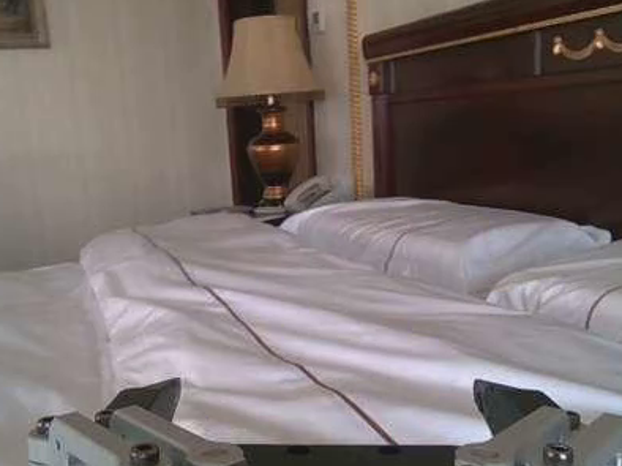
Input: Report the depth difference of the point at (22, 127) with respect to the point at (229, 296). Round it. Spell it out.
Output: two hundred thirty-five centimetres
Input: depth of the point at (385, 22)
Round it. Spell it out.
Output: two hundred eight centimetres
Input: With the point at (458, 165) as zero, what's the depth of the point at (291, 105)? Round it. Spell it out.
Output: one hundred three centimetres
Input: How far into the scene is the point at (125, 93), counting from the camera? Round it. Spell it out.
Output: three hundred forty-six centimetres
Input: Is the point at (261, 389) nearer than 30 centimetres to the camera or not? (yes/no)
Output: no
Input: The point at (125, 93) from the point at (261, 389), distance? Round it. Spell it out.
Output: three hundred thirteen centimetres
